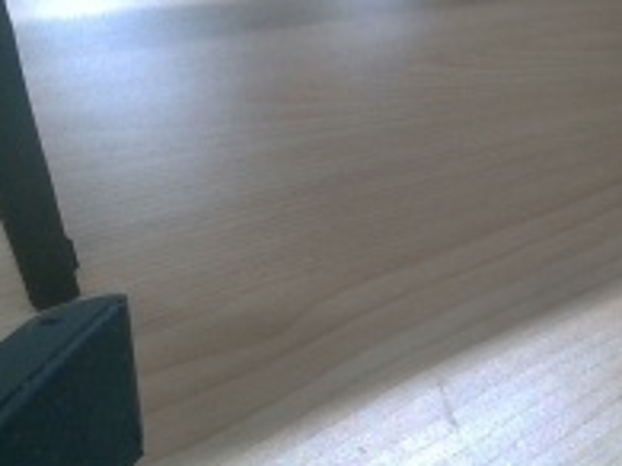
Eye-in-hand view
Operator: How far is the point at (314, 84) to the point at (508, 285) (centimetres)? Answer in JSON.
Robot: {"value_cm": 12.1}
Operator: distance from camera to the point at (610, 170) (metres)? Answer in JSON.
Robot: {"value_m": 0.254}
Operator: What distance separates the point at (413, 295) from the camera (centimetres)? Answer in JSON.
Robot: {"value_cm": 20.1}
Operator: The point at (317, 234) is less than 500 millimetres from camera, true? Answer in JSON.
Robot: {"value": true}
